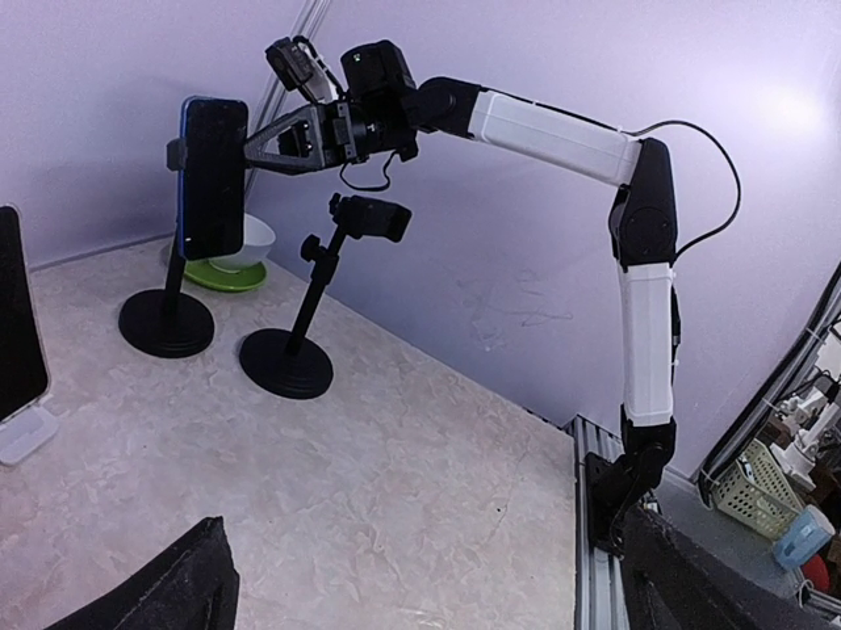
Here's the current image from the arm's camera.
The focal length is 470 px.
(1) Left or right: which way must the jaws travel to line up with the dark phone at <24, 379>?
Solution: Left
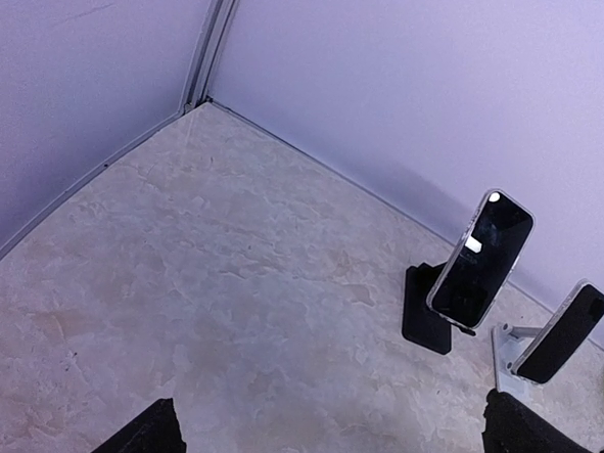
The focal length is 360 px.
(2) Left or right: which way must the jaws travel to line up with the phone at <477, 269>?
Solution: Right
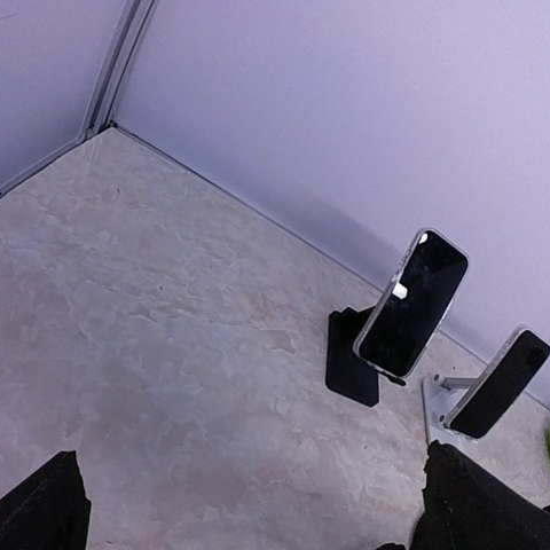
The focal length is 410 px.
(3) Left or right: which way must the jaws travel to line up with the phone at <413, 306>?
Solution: Right
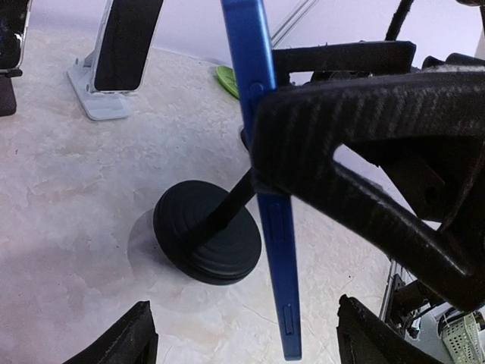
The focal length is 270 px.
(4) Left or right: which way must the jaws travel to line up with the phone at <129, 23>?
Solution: Left
